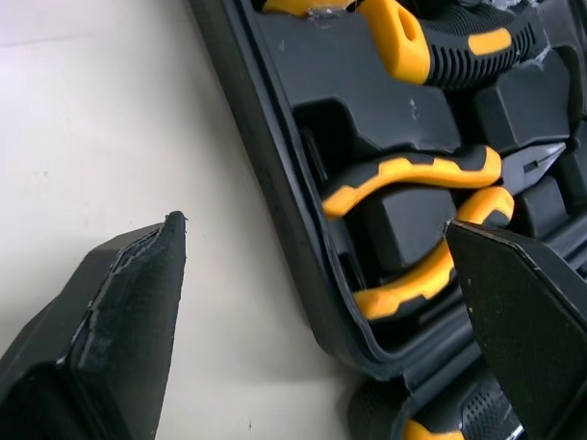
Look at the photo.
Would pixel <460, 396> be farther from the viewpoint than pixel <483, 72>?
no
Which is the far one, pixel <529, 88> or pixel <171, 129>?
pixel <529, 88>
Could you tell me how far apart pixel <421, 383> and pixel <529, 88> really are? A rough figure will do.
roughly 14 cm
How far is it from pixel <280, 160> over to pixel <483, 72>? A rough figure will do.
roughly 11 cm
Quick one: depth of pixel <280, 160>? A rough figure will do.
roughly 10 cm
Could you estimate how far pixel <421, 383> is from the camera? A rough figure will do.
roughly 12 cm
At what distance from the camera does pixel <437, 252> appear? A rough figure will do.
roughly 13 cm
